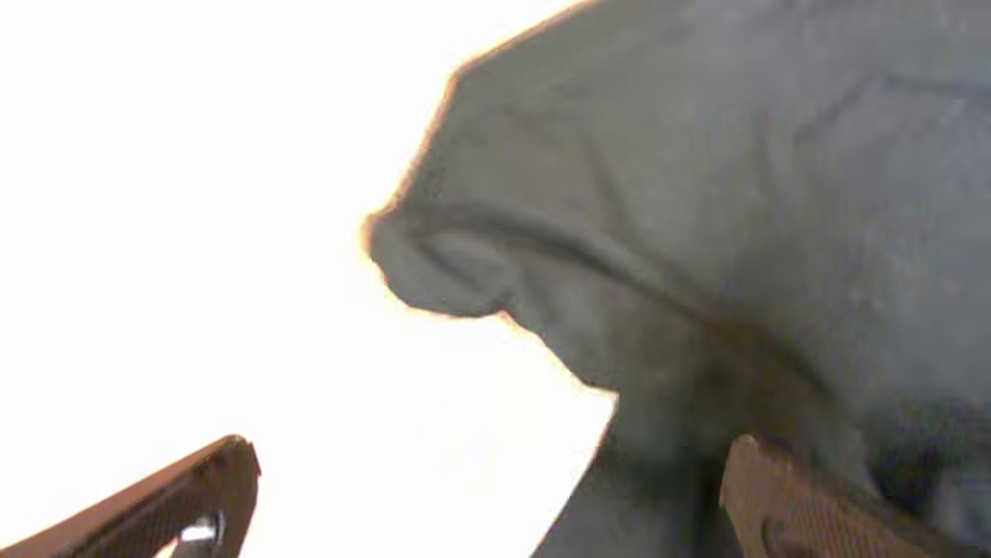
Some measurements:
TCP centering move for the grey garment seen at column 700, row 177 - right by 7cm, up by 3cm
camera-to-grey garment distance - 17cm
